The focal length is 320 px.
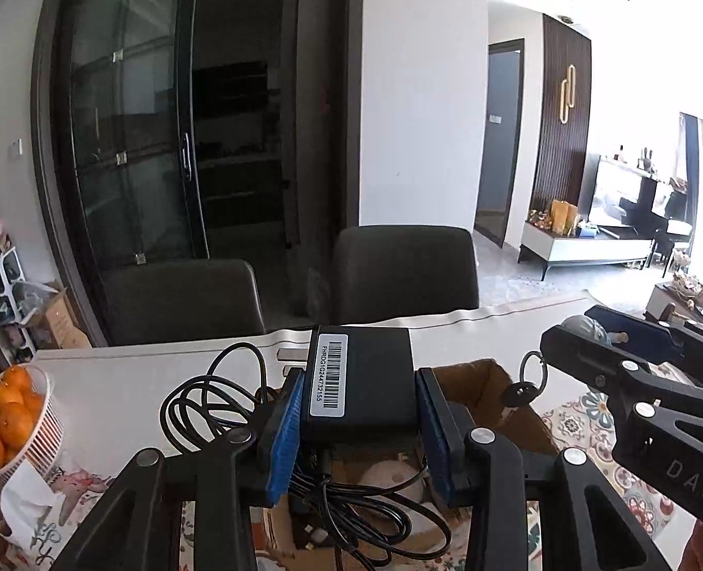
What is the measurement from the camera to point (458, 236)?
2.576ft

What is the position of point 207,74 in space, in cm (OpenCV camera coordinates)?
(-142.3, -208.8, 239.7)

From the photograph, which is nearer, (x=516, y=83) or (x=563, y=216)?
(x=563, y=216)

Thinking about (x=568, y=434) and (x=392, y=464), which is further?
(x=568, y=434)

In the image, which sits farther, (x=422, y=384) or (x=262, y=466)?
(x=422, y=384)

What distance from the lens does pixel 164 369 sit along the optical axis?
482 millimetres

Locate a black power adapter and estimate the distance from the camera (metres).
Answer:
[374, 358], 0.120 metres

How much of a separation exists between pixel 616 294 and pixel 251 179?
3612mm

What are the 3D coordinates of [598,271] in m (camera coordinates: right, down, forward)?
(2.487, -0.171, 2.512)

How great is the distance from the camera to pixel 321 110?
131.1cm

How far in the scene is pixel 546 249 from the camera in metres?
2.23

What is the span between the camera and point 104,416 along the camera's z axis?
0.37 metres

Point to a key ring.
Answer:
(528, 379)

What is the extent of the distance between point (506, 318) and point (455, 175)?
0.97 m

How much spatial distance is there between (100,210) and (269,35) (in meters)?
2.39

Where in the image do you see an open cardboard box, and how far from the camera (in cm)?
(477, 379), 30.5 cm

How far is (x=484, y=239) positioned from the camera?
3.13 m

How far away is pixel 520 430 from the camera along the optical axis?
24.8 centimetres

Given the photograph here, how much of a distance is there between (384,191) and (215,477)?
1.38 metres

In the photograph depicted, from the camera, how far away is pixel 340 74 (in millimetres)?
1126
